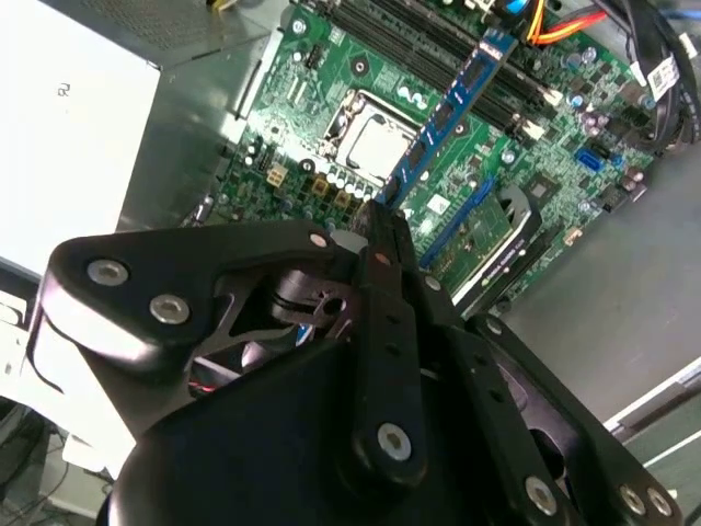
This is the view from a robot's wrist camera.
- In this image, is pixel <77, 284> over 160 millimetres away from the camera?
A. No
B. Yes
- A
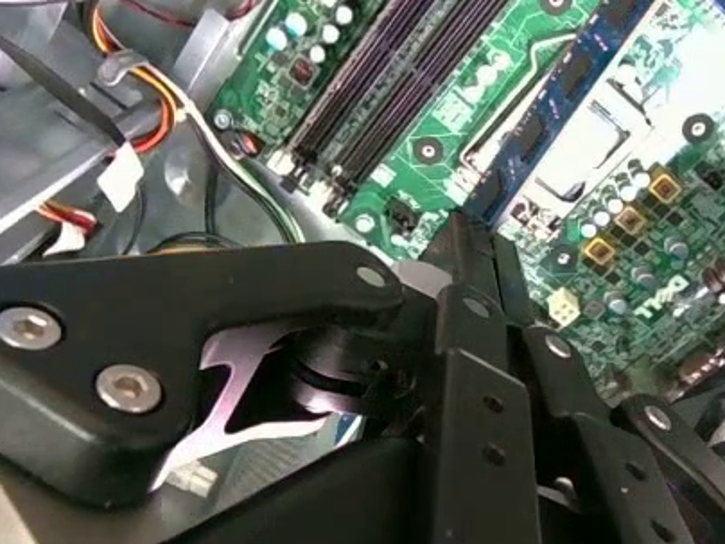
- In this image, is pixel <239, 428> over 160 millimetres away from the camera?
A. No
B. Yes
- A
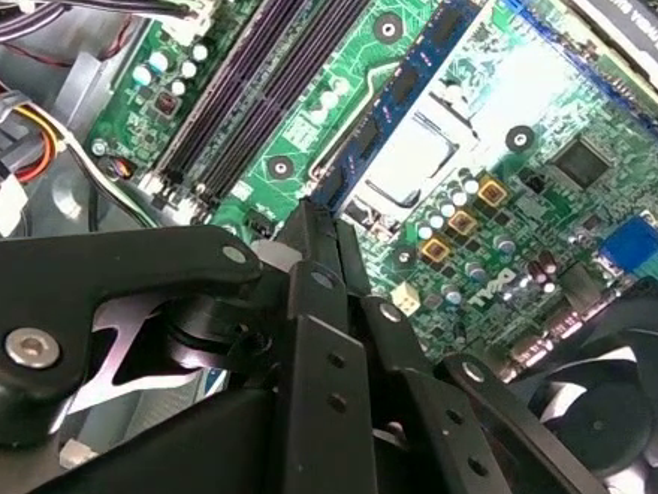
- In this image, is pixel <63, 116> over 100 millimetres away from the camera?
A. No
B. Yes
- B
